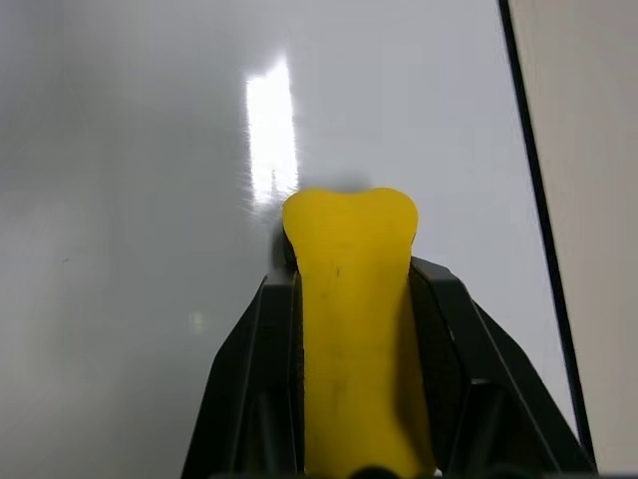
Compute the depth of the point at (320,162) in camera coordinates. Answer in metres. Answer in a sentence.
The range from the camera to the point at (320,162) is 0.126 m.
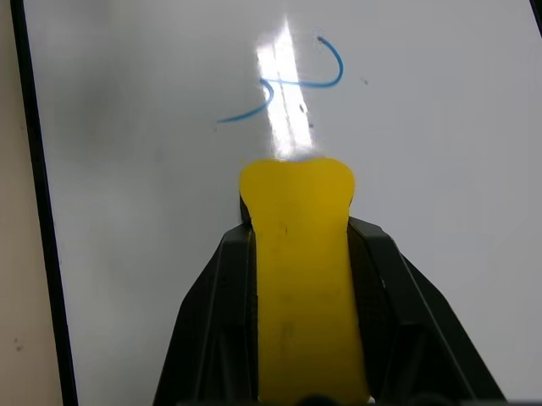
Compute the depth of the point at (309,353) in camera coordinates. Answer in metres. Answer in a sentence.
The range from the camera to the point at (309,353) is 0.075 m.
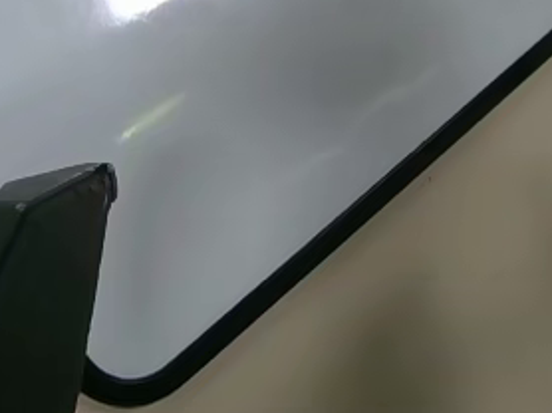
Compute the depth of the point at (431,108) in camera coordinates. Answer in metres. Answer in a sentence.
The range from the camera to the point at (431,108) is 0.161 m.
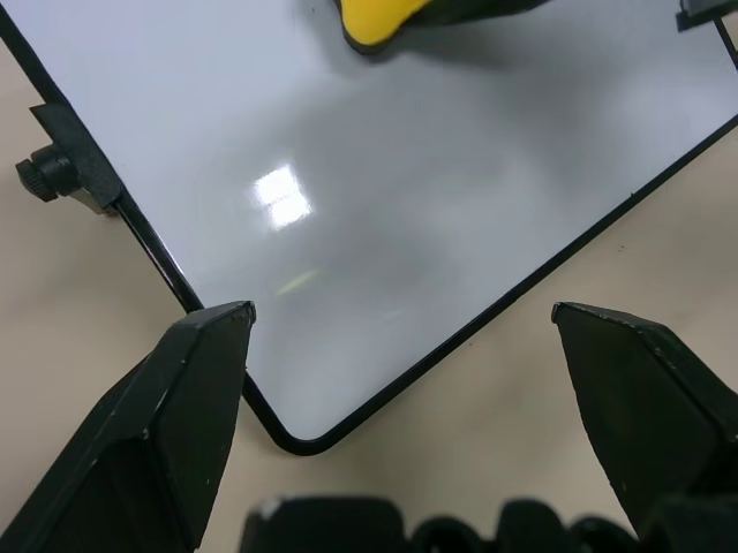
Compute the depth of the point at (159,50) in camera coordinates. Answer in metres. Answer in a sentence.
The range from the camera to the point at (159,50) is 0.138 m.
